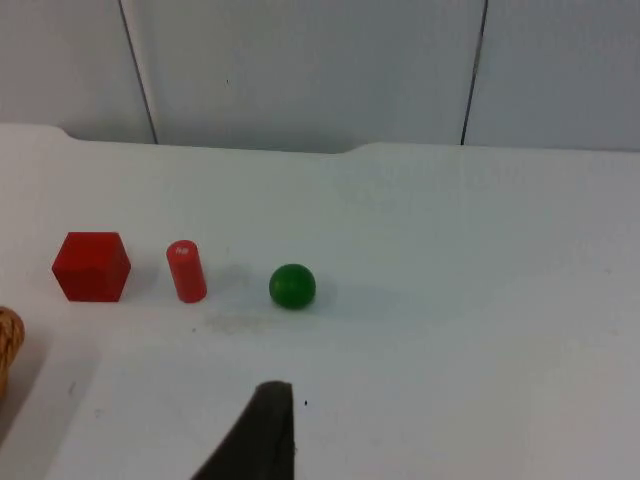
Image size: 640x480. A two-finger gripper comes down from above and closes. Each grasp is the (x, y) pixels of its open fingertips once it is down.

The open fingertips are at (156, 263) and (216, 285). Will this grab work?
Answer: Yes

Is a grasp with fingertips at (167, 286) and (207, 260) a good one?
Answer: Yes

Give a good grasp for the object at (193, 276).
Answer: [[160, 279], [213, 265]]

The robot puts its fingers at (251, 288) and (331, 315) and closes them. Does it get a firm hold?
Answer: Yes

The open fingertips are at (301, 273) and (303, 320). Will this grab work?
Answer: Yes

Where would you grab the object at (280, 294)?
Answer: [[260, 299], [325, 293]]

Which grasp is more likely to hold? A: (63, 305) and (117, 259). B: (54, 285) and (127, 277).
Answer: B

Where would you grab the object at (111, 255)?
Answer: [[64, 301], [137, 253]]

